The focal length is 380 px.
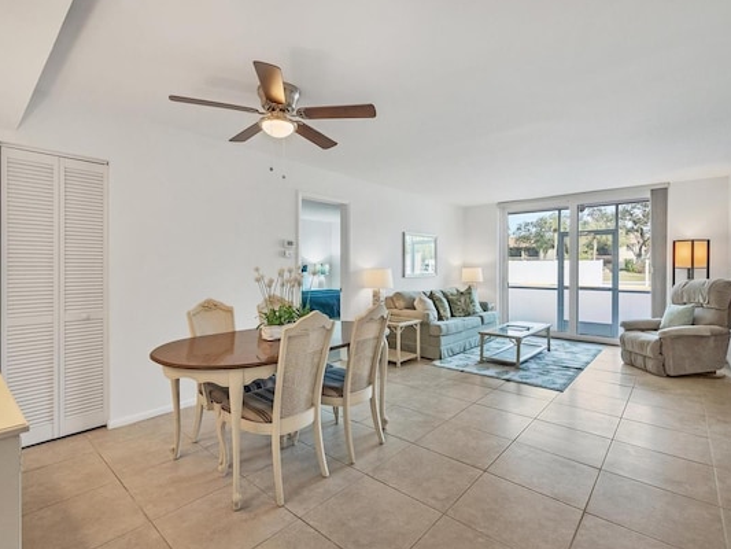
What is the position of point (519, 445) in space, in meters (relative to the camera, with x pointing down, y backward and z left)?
(1.25, -2.84, -1.12)

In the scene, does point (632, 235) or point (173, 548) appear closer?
point (173, 548)

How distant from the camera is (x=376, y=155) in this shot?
4.26 m

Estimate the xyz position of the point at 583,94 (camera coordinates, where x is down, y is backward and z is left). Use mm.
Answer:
(-1307, -2815, -1566)

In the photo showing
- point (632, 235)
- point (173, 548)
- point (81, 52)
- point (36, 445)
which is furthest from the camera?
point (632, 235)

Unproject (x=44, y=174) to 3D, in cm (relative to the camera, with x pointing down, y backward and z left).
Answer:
(-75, -268, 241)

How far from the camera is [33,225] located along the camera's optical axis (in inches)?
103

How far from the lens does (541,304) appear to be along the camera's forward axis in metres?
7.31

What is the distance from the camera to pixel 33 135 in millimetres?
2609

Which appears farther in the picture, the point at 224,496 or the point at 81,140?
the point at 81,140

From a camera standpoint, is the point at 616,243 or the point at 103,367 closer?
the point at 103,367

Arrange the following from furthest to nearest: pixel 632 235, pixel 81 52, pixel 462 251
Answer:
pixel 462 251, pixel 632 235, pixel 81 52

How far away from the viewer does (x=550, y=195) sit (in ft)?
22.6

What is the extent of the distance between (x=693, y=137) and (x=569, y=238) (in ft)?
10.4

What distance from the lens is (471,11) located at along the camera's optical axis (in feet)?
6.14

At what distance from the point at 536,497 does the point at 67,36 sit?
3.65m

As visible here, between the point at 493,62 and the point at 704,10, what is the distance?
97 centimetres

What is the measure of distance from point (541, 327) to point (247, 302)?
13.8ft

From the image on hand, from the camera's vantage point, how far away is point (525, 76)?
2.53 meters

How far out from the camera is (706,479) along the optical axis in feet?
8.00

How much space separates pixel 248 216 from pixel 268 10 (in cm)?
235

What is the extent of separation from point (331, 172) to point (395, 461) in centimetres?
357

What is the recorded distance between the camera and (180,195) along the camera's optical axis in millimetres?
3369
